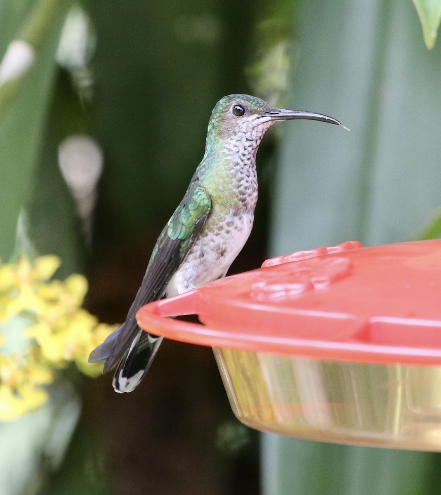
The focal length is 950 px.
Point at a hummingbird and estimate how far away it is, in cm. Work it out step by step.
Position in the image: (200, 227)
Opposite edges: (113, 386), (267, 104)
Apparent span = sqrt((267 - 113)^2 + (386 - 104)^2) = 321 px
Real span: about 7.9 cm
Distance from the camera = focal length * real span / apparent span = 950 * 7.9 / 321 = 23.4 cm
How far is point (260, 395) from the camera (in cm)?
19.2
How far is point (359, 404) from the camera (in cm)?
17.9
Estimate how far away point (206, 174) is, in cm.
23.9
